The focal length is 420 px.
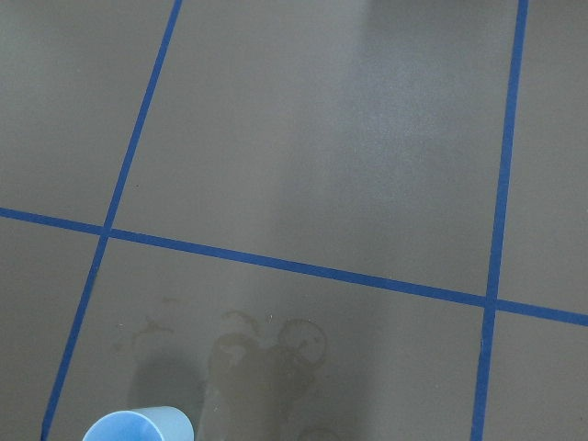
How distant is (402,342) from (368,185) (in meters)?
0.16

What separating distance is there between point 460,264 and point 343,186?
13.8 cm

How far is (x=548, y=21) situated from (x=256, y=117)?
0.33m

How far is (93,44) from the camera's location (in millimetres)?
524

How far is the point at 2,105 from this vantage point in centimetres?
52.1

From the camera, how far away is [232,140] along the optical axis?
468 millimetres

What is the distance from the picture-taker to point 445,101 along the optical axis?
1.460 ft

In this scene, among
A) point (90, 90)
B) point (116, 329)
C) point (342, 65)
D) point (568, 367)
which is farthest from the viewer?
point (90, 90)

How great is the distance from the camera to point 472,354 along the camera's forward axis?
386 millimetres

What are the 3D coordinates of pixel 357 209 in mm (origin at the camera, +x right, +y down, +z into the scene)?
(65, -10, 431)

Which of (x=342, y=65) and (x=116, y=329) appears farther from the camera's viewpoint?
(x=342, y=65)

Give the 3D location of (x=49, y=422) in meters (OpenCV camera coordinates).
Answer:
(-0.247, 0.205, 0.424)

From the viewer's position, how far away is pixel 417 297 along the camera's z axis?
40.4 cm

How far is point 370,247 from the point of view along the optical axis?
16.56 inches

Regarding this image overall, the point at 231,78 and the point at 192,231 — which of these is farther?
the point at 231,78

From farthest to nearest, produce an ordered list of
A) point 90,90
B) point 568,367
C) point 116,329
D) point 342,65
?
point 90,90
point 342,65
point 116,329
point 568,367

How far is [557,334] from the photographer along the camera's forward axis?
0.38 meters

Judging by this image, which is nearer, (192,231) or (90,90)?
(192,231)

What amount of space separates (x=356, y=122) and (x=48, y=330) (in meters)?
0.39

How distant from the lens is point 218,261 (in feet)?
1.44

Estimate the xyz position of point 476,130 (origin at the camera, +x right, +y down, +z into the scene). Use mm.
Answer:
(186, -90, 433)

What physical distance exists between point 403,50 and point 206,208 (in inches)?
10.85

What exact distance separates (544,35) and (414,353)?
1.176ft
